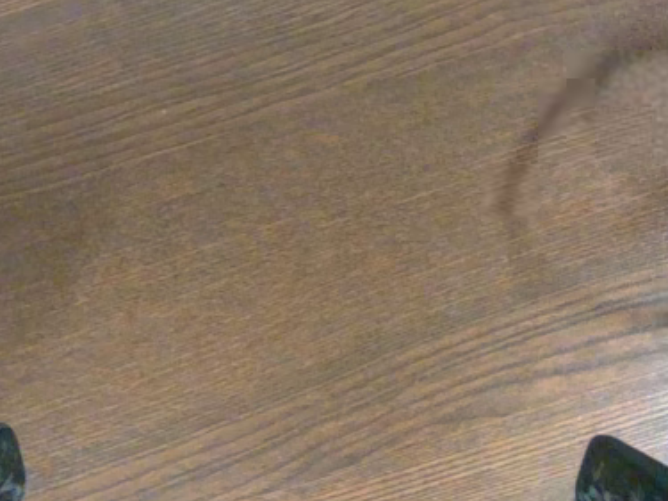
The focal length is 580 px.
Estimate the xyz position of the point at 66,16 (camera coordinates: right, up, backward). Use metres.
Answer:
(-0.145, 0.126, -0.307)

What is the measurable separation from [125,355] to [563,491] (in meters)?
0.209

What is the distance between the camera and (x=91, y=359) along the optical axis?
10.72 inches

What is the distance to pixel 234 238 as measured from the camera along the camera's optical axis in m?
0.281

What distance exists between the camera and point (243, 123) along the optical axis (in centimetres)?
29.1

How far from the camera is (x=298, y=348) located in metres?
0.270

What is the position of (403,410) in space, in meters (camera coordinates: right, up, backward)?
(0.031, -0.073, -0.263)

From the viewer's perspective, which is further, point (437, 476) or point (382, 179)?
point (382, 179)

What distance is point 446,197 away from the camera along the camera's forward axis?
281 mm

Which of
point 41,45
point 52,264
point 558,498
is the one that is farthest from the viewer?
point 41,45

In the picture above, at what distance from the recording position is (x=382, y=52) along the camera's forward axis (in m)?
0.296

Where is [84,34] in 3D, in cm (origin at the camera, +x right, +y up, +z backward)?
(-13.4, 11.5, -30.4)

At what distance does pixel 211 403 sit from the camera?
0.267 m

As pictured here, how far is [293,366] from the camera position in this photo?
269 millimetres

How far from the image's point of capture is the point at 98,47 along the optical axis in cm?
30.2

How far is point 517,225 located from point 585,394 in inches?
3.24

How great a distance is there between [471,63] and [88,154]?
0.654 ft

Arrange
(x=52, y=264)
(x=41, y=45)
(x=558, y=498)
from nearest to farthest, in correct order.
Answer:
1. (x=558, y=498)
2. (x=52, y=264)
3. (x=41, y=45)

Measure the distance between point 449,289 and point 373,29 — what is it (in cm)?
13.8

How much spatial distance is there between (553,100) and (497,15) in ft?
0.173

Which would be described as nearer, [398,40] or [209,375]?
[209,375]

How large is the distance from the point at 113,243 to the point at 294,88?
0.120 metres
